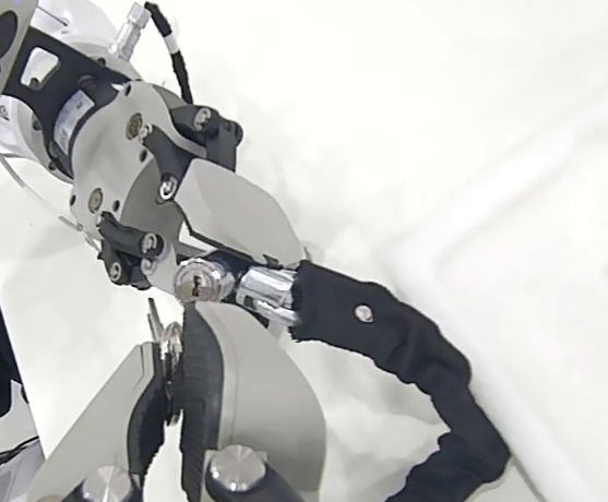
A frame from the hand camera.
(1) What is the depth value of the surface at 45,249?
Solution: Roughly 17.5 in.
(2) Which has the lower depth value, the surface at 127,336 or the surface at 364,468?
Solution: The surface at 364,468 is nearer the lens.
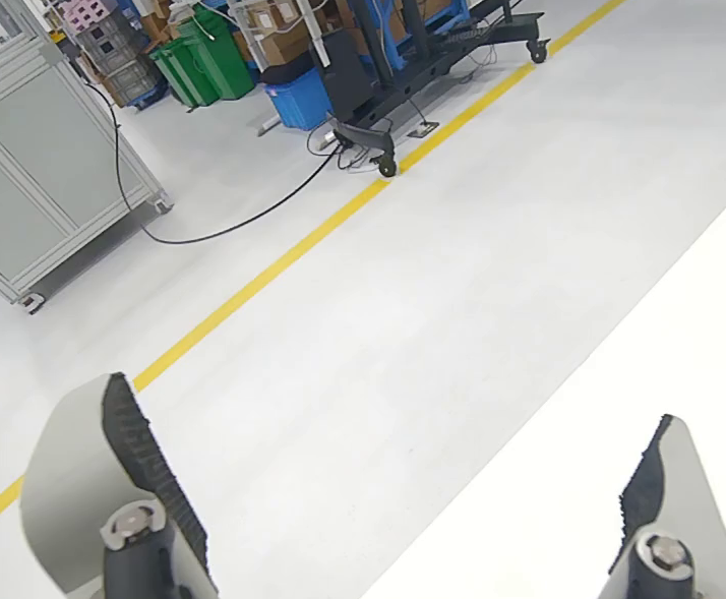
(3) What is the depth value of the surface at 485,111?
Solution: Roughly 87.6 in.
(4) Which has the lower depth value, the surface at 628,98 or the surface at 603,176?
Solution: The surface at 603,176 is nearer the lens.
